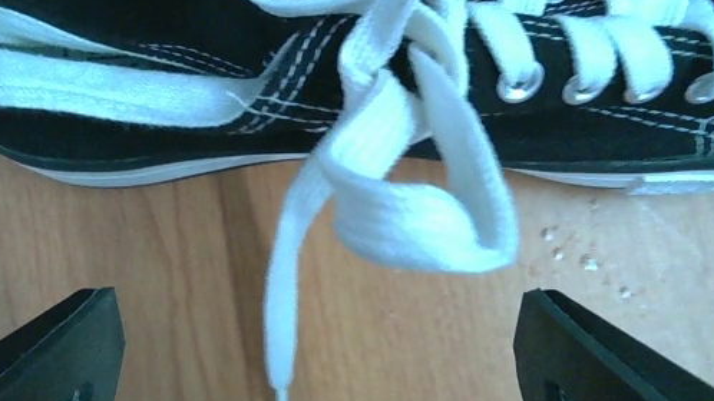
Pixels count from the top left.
Rotate this image 180 degrees: would the metal eyelet at 516,92 then appear lower than the shoe at 602,20?
no

If the wrist camera were aimed at the metal eyelet at 516,92, which way should it pan to aim at the white sole at 686,181, right or left?
right

With only leftward moves allowed in the camera's view, which of the white sole at 686,181 or the metal eyelet at 516,92 should be moved to close the gap between them?
the white sole

From the camera's view, to which side is the shoe at 602,20 displaced from the gripper, right or left?
right

To keep the shoe at 602,20 in the shot while discarding one half, right or left, which half goes?
left

